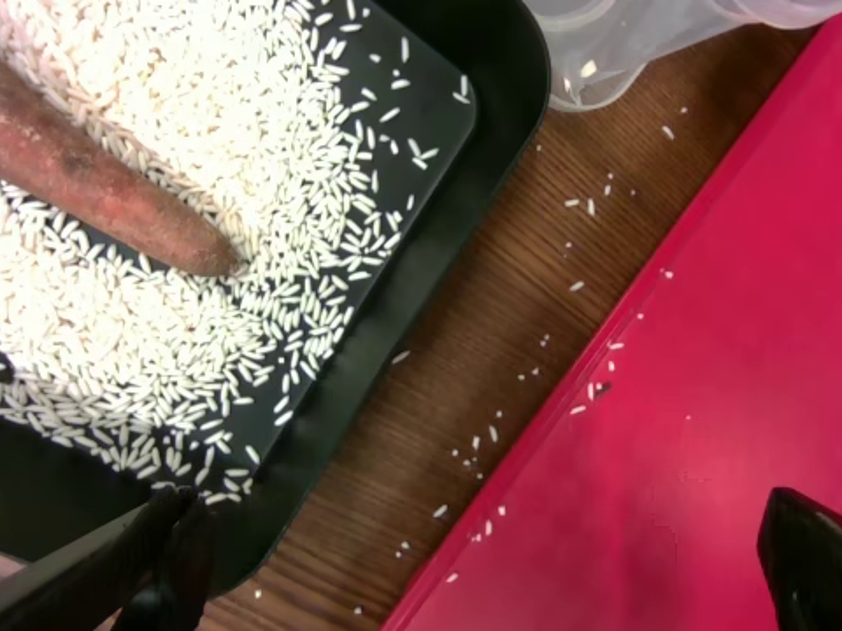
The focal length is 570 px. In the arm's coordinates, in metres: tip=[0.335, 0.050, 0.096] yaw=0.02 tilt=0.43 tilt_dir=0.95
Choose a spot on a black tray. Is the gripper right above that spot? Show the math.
Black tray: at (21, 493)
Going straight down, the gripper lands at: (403, 379)
Gap right in the picture: about -0.107 m
Gap up in the picture: about -0.022 m
Picture right, in the arm's axes = (cos(yaw), sin(yaw)) = (cos(0.02), sin(0.02)) = (1.000, 0.020)
Picture up, in the arm's axes = (-sin(yaw), cos(yaw)) = (-0.020, 1.000)
Move = gap right * picture right + gap up * picture up = -0.107 * (1.000, 0.020) + (-0.022) * (-0.020, 1.000) = (-0.107, -0.024) m
Target = tip + move = (0.335, 0.050) + (-0.107, -0.024) = (0.228, 0.026) m
Length of the move = sqrt((-0.107)^2 + (-0.024)^2) = 0.110 m
Lined up (within 0.02 m)? 0.110 >= 0.02, so no
